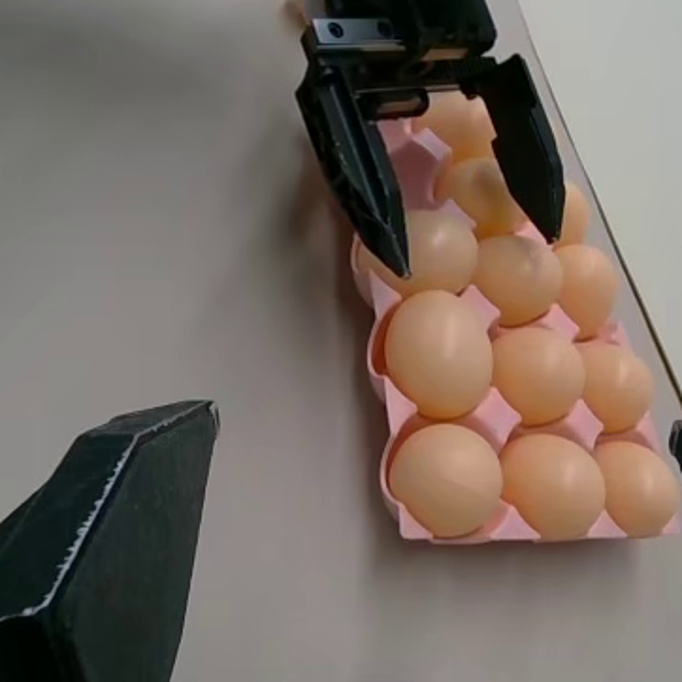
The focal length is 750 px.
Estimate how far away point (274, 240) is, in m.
0.295
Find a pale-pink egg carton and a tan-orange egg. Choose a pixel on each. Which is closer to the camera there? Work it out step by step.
Pale-pink egg carton: pixel (419, 153), depth ≈ 32.7 cm
Tan-orange egg: pixel (552, 477), depth ≈ 26.2 cm
Compare the depths: 26.2 < 32.7
Closer to the camera: tan-orange egg
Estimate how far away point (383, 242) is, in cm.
24.9
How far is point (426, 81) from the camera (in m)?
0.288
